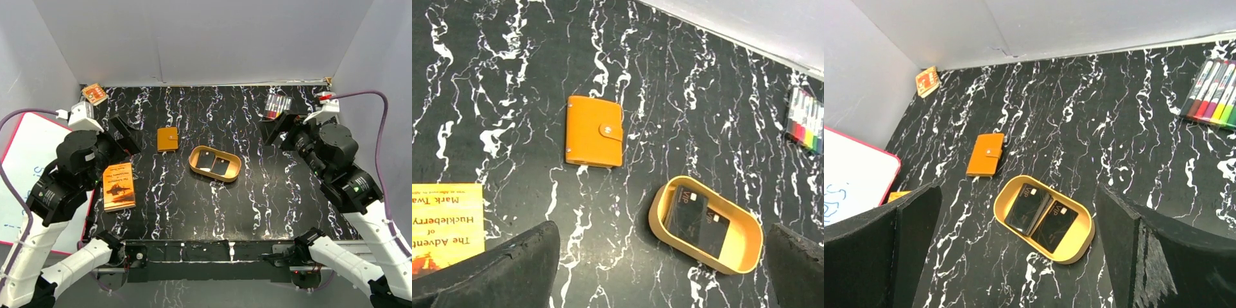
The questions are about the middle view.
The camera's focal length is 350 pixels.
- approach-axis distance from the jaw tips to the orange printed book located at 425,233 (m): 0.121
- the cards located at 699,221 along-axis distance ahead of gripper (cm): 22.2
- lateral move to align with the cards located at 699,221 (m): 0.051 right
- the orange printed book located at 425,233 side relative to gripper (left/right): left
